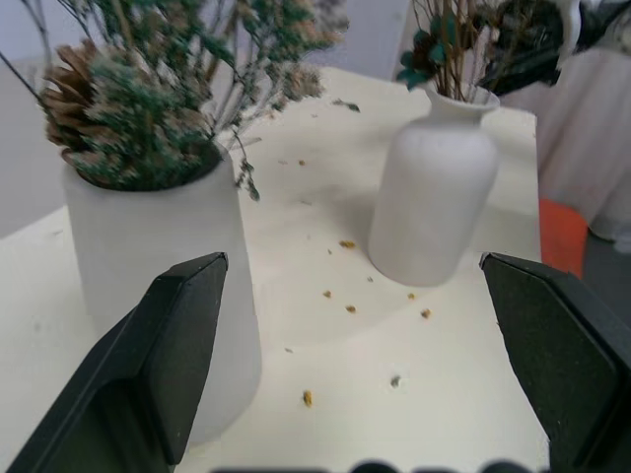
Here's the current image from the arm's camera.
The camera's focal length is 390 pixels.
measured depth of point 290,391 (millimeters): 223
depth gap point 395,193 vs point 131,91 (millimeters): 172
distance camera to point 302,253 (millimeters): 322
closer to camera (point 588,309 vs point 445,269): point 588,309
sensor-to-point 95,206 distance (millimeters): 132
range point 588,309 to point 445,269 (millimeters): 234
